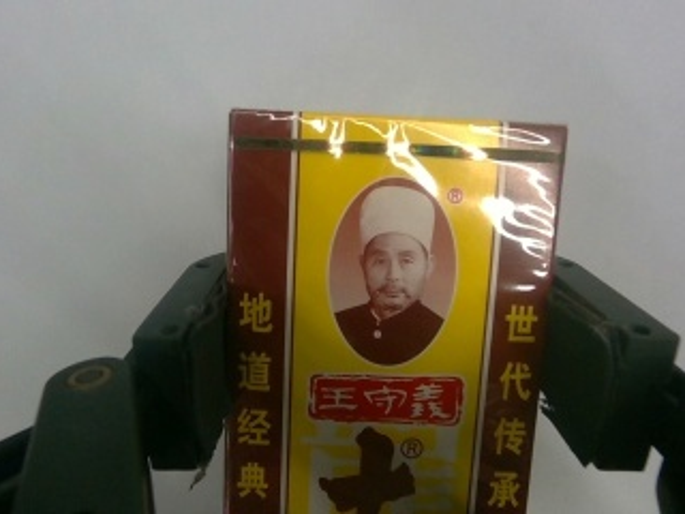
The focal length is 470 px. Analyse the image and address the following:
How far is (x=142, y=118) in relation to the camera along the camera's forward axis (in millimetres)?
134

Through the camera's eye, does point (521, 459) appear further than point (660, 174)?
No

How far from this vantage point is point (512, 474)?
0.085m

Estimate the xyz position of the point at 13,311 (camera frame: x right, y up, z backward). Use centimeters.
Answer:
(-9.4, -1.6, -13.2)

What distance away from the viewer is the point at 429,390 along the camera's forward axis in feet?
0.270

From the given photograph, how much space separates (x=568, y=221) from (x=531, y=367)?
6.6cm

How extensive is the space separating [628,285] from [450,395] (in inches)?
3.19

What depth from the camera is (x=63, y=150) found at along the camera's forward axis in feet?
0.438

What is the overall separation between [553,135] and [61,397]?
0.271ft

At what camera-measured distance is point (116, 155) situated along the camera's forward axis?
5.25 inches

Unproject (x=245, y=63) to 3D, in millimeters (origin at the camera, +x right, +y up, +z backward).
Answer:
(-28, 56, -135)

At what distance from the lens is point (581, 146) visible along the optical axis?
13.3 cm

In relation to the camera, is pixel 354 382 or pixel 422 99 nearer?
pixel 354 382

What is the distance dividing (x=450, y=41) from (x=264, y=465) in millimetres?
122

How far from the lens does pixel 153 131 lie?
0.134 m

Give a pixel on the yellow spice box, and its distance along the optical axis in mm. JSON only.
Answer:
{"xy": [394, 322], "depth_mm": 81}

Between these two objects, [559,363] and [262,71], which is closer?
[559,363]

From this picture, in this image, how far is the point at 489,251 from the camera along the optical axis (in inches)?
3.12
